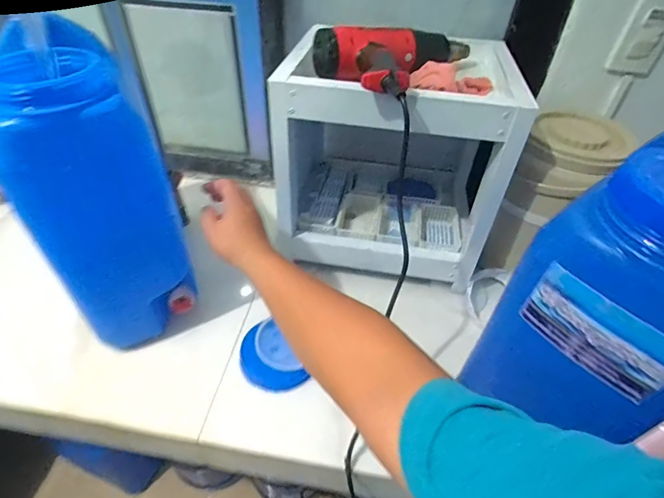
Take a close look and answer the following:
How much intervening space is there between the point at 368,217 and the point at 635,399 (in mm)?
541

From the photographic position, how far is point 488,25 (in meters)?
0.742

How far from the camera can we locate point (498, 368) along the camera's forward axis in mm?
439

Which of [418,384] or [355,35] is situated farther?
[355,35]

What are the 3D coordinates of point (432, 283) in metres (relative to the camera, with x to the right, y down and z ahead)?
(0.186, 0.063, 0.727)

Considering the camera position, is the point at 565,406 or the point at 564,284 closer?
the point at 564,284

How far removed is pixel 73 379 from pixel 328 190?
558 millimetres

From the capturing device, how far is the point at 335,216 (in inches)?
30.12

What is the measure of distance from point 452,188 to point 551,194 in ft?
0.835

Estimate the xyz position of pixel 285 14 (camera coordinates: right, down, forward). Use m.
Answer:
(-0.091, -0.458, 0.771)

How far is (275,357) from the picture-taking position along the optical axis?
593 mm

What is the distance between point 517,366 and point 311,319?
0.740ft

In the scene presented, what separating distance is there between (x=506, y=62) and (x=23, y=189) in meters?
0.680

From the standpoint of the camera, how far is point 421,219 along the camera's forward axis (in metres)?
0.777

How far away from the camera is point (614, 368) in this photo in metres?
0.314

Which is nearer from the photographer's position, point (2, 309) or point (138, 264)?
point (138, 264)

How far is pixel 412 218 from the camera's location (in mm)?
778

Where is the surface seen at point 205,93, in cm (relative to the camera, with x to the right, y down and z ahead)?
(-27.3, -33.4, 84.9)

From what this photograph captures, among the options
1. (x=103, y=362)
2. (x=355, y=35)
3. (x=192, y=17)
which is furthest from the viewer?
(x=192, y=17)

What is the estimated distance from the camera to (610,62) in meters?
0.671

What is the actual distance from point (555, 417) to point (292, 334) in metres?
0.285

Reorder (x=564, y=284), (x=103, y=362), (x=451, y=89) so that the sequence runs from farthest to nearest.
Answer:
(x=103, y=362) → (x=451, y=89) → (x=564, y=284)

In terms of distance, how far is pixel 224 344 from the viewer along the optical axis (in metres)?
0.664
